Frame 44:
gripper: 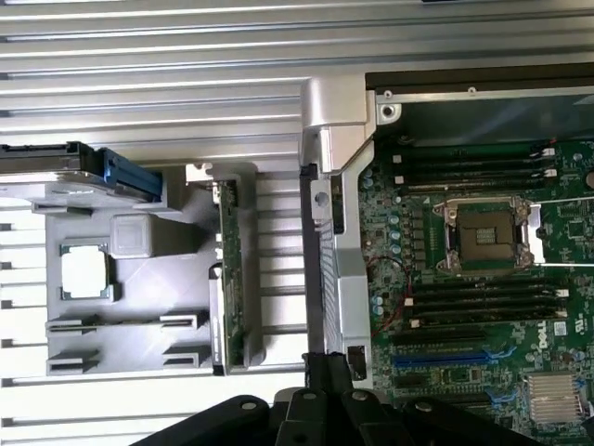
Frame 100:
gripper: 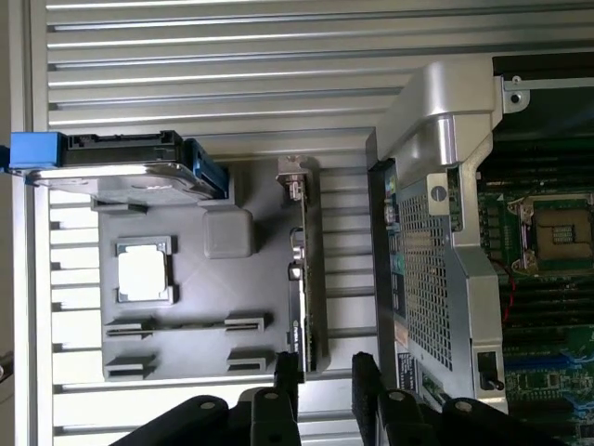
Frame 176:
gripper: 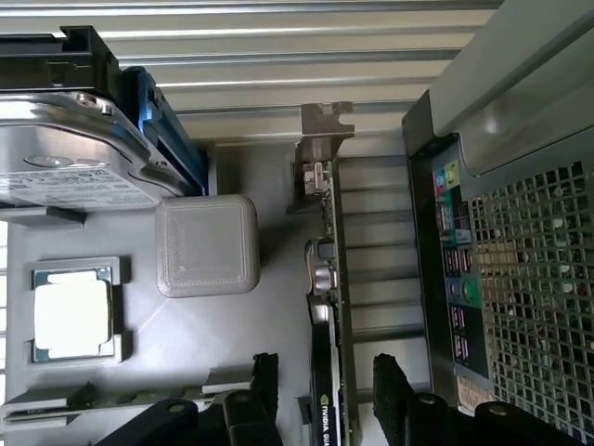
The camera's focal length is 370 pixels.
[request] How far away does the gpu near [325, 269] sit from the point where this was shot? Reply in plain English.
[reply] Seen from the camera, the gpu near [325, 269] lies at a depth of 0.171 m.
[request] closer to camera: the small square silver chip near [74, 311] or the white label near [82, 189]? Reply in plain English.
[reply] Comparing the small square silver chip near [74, 311] with the white label near [82, 189], the nearer to the camera is the white label.
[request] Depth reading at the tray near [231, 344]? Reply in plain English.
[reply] The camera depth at the tray near [231, 344] is 0.237 m.
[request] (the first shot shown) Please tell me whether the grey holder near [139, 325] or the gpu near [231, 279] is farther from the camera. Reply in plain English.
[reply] Comparing how far the grey holder near [139, 325] and the gpu near [231, 279] are from the camera, the farther is the grey holder.
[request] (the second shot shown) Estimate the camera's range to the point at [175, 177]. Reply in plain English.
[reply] Measured from the camera, the point at [175, 177] is 0.228 m away.
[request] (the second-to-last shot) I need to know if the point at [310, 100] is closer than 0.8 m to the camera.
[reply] Yes
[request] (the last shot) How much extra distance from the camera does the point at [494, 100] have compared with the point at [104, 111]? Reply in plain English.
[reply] Behind the point at [104, 111], at a greater camera distance, sits the point at [494, 100], by 0.067 m.
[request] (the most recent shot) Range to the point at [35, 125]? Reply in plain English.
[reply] From the lens, the point at [35, 125] is about 0.103 m away.
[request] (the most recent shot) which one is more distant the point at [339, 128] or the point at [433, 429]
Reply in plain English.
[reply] Given the point at [339, 128] and the point at [433, 429], the farther one from the lens is the point at [339, 128].
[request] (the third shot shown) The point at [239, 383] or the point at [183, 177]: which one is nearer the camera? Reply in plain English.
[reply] Of the two, the point at [239, 383] and the point at [183, 177], the one nearest the camera is the point at [183, 177].
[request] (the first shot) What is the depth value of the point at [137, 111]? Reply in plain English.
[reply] Seen from the camera, the point at [137, 111] lies at a depth of 0.389 m.
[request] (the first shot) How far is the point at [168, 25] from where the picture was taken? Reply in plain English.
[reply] The depth of the point at [168, 25] is 0.393 m.
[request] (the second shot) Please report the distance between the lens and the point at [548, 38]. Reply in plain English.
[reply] From the lens, the point at [548, 38] is about 0.372 m away.
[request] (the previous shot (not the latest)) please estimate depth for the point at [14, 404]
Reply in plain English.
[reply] The point at [14, 404] lies at roughly 0.377 m from the camera.
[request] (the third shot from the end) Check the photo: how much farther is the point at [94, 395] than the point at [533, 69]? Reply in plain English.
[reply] Depth-wise, the point at [94, 395] exceeds the point at [533, 69] by 0.161 m.
